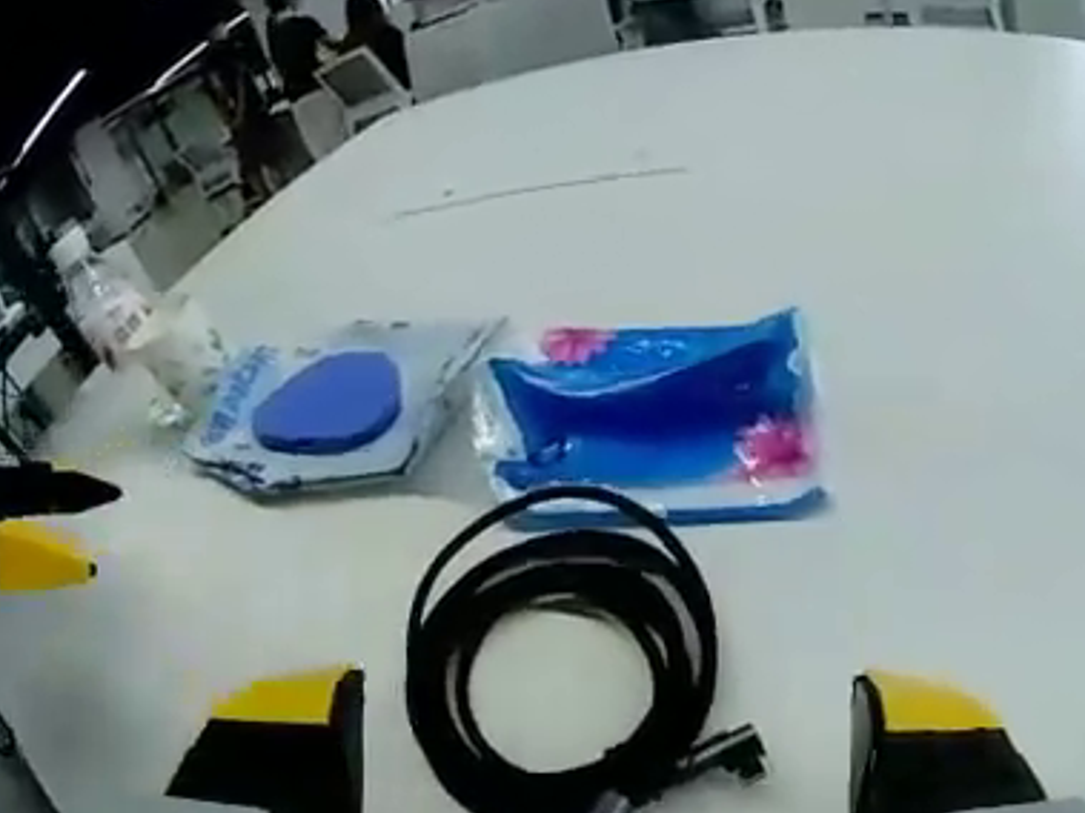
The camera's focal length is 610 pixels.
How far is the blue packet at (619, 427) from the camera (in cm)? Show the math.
Real size: about 13.8 cm
Edges: (473, 440), (815, 410)
Size in pixels = sqrt((815 - 473)^2 + (440 - 410)^2) = 343 px
Distance from the camera = focal length * real size / size in pixels = 610 * 13.8 / 343 = 24.5 cm
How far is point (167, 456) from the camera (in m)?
0.37
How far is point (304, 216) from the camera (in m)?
0.70
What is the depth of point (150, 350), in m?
0.33
